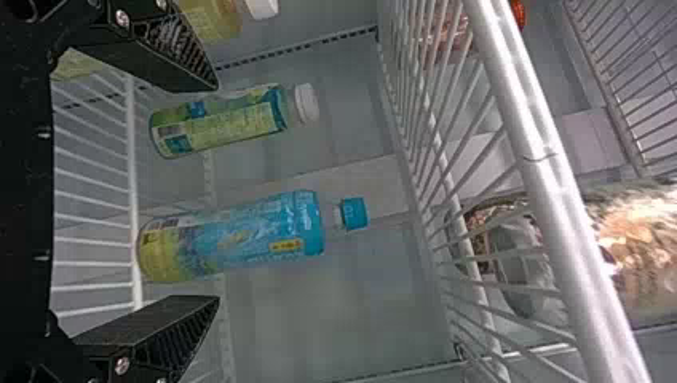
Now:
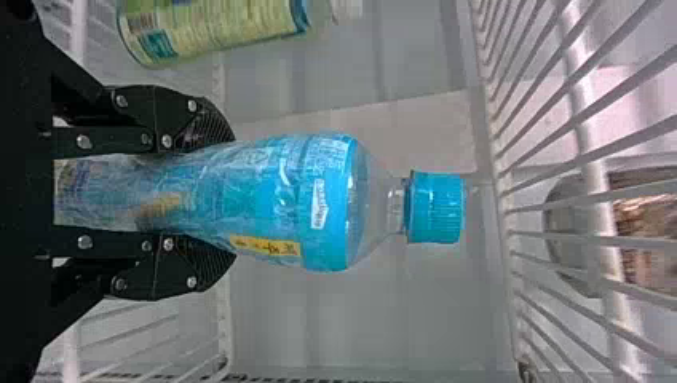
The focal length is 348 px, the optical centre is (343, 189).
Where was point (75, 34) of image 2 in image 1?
[129, 143]
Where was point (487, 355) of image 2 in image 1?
[434, 344]
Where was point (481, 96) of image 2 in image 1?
[404, 159]
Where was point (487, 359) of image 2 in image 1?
[434, 348]
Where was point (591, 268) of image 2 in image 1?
[463, 254]
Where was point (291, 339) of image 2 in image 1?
[283, 359]
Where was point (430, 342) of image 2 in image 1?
[391, 342]
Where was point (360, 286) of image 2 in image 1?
[334, 307]
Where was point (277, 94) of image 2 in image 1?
[254, 167]
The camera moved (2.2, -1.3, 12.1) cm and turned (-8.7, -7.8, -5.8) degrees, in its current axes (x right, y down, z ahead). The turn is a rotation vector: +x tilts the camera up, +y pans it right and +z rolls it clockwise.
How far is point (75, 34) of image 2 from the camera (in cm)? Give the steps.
Match in image 1: (129, 143)
Lens distortion: small
Without the rotation = (129, 143) rotated by (8.7, 7.8, 5.8) degrees = (191, 74)
Parallax in x = 191 − 75 = 116 px
Pixels from centre = 191 − 343 = -152 px
Depth = (focal length × move right − pixels from centre × move ahead) / parallax = (348 × 2.2 − (-152) × 12.1) / 116 = (765.6 − (-1839.2)) / 116 = 2604.8 / 116 = 22.5 cm
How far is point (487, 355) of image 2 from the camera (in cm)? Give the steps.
Match in image 1: (434, 344)
Lens distortion: small
Without the rotation = (434, 344) rotated by (8.7, 7.8, 5.8) degrees = (466, 300)
Parallax in y = 300 − 355 = -55 px
Pixels from centre = 300 − 189 = 111 px
Depth = (focal length × move down − pixels from centre × move ahead) / parallax = (348 × (-1.3) − 111 × 12.1) / (-55) = (-452.4 − 1343.1) / (-55) = -1795.5 / (-55) = 32.6 cm
